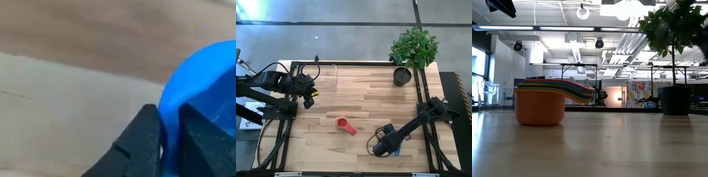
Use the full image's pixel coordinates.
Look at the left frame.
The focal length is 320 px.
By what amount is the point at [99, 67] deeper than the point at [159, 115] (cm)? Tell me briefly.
The front-to-back separation from the point at [159, 115] back to the point at [99, 67] is 4.1 cm.

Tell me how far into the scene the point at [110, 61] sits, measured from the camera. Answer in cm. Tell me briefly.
The distance between the lens and the point at [110, 61] is 13.6 cm.

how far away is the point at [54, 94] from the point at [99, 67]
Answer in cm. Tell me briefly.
The distance separating the point at [99, 67] and the point at [54, 94] is roughly 2.2 cm.

